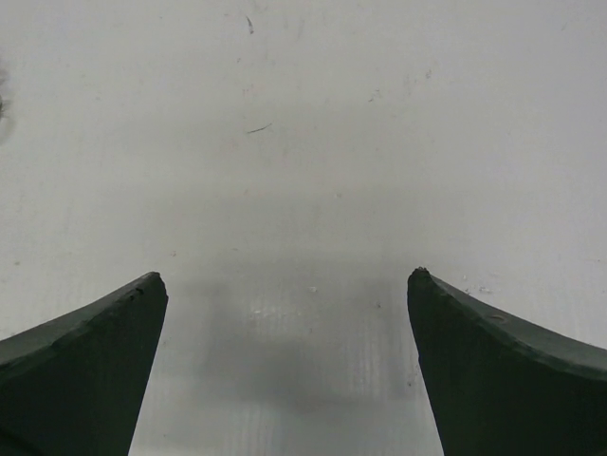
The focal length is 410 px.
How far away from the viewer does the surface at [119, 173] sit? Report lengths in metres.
0.216 m.
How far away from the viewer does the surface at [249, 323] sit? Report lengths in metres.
0.191 m.
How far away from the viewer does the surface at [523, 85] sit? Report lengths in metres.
0.214 m.
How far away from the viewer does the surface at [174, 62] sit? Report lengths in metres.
0.233 m.
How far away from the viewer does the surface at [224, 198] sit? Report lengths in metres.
0.208 m.
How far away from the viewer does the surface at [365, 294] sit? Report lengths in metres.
0.191 m.
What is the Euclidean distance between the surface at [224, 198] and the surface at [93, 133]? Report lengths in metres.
0.087 m.
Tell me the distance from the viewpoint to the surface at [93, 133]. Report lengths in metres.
0.224 m.
